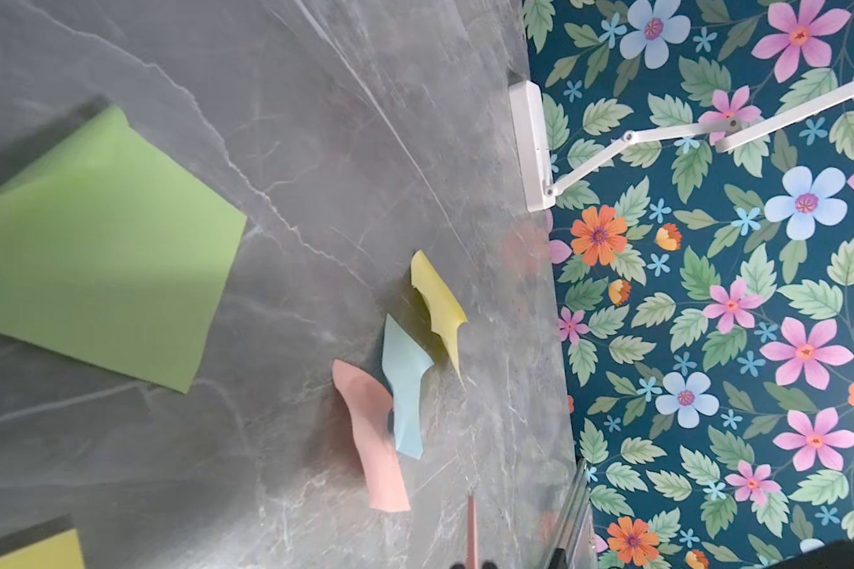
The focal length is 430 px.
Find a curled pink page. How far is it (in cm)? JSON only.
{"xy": [368, 399], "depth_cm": 23.5}
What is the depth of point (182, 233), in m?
0.159
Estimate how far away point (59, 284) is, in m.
0.126
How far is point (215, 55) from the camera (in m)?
0.176
